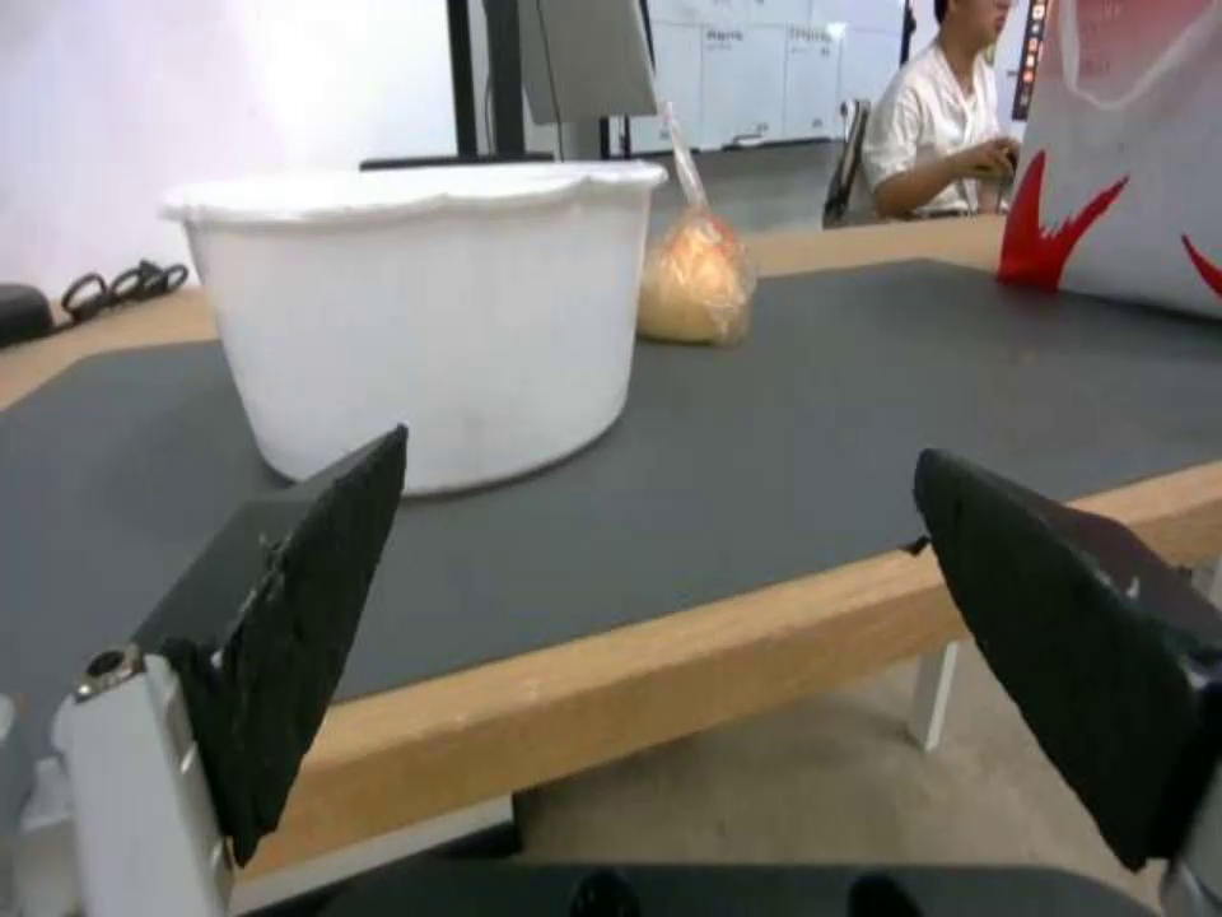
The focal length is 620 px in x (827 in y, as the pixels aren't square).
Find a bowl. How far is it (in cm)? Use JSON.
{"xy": [419, 317], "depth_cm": 23.0}
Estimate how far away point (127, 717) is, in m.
0.065
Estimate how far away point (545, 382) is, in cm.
26.8
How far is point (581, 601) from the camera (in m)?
0.214
